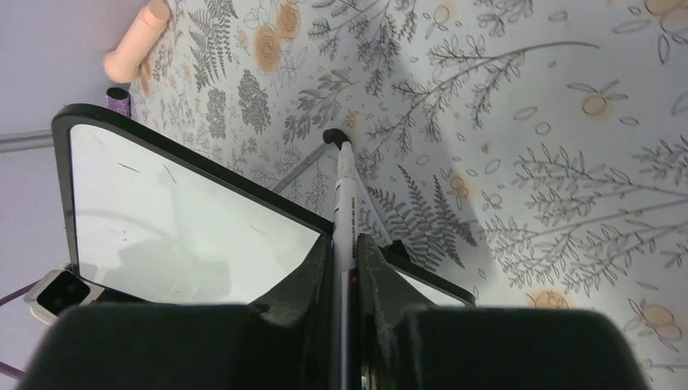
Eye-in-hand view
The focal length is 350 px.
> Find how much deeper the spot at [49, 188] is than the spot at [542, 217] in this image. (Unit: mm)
About 557 millimeters
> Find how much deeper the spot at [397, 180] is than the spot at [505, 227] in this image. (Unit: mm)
About 47 millimeters
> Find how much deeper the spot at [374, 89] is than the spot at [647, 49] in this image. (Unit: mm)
About 102 millimeters
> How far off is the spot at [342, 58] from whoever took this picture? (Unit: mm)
About 248 millimeters
